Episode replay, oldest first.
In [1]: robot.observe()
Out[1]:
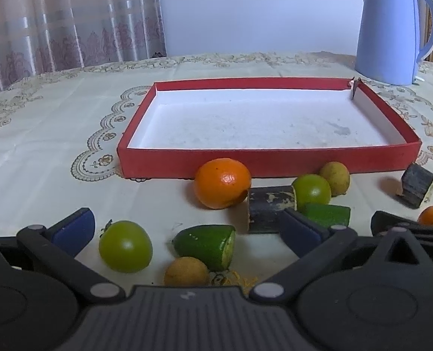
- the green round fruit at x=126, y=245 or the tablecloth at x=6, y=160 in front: The green round fruit.
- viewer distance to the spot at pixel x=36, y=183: 257 mm.
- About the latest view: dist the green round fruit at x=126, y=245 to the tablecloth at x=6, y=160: 257 mm.
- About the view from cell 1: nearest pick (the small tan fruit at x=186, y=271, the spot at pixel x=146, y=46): The small tan fruit at x=186, y=271.
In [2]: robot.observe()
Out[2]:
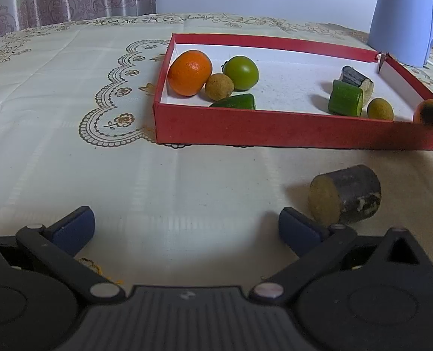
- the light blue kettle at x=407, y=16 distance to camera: 408 mm.
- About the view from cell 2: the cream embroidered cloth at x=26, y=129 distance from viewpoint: 210 mm.
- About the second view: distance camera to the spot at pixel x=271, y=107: 257 mm.
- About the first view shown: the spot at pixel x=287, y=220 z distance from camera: 129 mm.
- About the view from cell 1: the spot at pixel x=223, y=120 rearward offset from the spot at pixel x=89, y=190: 102 mm.
